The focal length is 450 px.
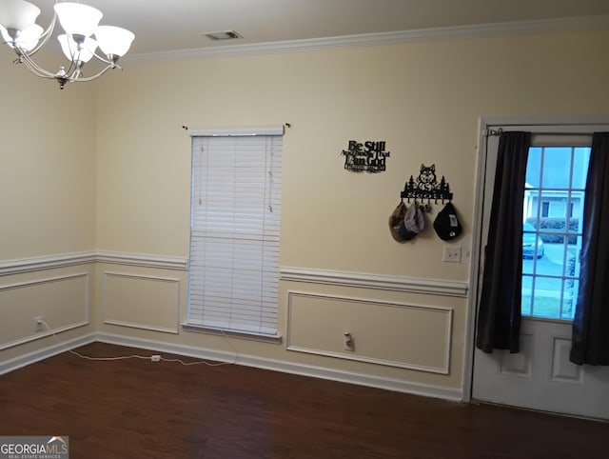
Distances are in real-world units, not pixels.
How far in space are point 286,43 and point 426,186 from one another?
157 cm

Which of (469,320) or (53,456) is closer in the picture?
(53,456)

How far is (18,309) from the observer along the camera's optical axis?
361 centimetres

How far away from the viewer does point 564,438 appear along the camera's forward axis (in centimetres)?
282

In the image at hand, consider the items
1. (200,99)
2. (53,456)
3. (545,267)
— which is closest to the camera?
(53,456)

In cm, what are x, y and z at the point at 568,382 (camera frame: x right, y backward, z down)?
(184, -310, 106)

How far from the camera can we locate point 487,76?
3.14m

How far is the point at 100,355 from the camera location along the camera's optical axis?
3.96 metres

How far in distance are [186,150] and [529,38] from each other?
2.79m

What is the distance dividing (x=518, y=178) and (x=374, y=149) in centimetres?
103

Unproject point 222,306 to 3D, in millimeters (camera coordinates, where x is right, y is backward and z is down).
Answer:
(-725, -3926, 675)

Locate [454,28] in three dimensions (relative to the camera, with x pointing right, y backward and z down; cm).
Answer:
(105, -312, -141)

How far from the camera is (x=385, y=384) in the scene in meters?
3.46

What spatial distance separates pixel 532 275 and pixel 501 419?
3.32ft

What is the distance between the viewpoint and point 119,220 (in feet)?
13.8

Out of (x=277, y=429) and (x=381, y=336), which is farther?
(x=381, y=336)

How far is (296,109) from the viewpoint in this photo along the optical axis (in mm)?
3586

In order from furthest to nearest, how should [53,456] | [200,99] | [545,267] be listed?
[200,99] > [545,267] > [53,456]

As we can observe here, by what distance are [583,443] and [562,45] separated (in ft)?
8.43

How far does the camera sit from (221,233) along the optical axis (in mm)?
3887

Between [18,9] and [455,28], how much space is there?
2628 mm

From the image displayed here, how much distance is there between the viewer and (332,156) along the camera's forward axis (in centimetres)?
351

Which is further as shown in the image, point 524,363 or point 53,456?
point 524,363
